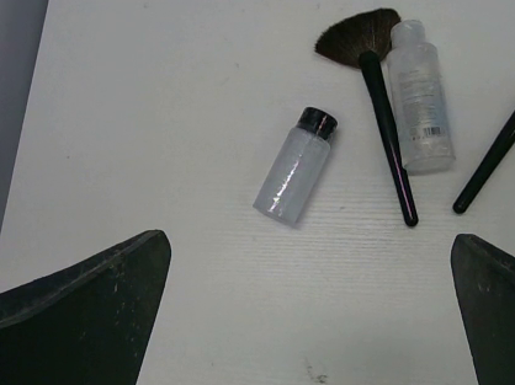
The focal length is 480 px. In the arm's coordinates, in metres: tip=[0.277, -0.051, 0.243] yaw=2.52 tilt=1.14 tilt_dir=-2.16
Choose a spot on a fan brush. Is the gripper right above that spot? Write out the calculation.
Fan brush: at (380, 99)
Spot straight below the gripper: (343, 284)
Offset right in the image ≈ 0.031 m
Offset up in the image ≈ 0.146 m
Image right, in the arm's axes = (cos(yaw), sin(yaw)) = (cos(2.52), sin(2.52)) = (-0.813, 0.582)
Image up, in the arm's axes = (-sin(yaw), cos(yaw)) = (-0.582, -0.813)
Move = offset right × image right + offset up × image up = 0.031 × (-0.813, 0.582) + 0.146 × (-0.582, -0.813) = (-0.110, -0.101) m
Goal = tip + move = (0.277, -0.051) + (-0.110, -0.101) = (0.167, -0.152) m
Length of the move = √((-0.110)² + (-0.101)²) = 0.149 m
Lined up (within 0.02 m)? 0.149 ≥ 0.02, so no
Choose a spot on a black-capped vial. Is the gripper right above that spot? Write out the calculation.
Black-capped vial: at (295, 164)
Spot straight below the gripper: (343, 284)
Offset right in the image ≈ -0.035 m
Offset up in the image ≈ 0.087 m
Image right, in the arm's axes = (cos(yaw), sin(yaw)) = (cos(2.52), sin(2.52)) = (-0.813, 0.582)
Image up, in the arm's axes = (-sin(yaw), cos(yaw)) = (-0.582, -0.813)
Move = offset right × image right + offset up × image up = -0.035 × (-0.813, 0.582) + 0.087 × (-0.582, -0.813) = (-0.022, -0.091) m
Goal = tip + move = (0.277, -0.051) + (-0.022, -0.091) = (0.255, -0.142) m
Length of the move = √((-0.022)² + (-0.091)²) = 0.094 m
Lined up (within 0.02 m)? 0.094 ≥ 0.02, so no
